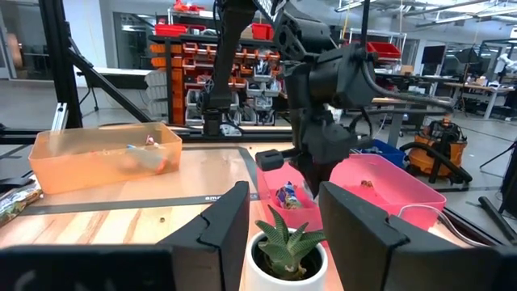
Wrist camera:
Is the separation between the pink bin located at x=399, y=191 and the tool tip below 29 centimetres?
Nope.
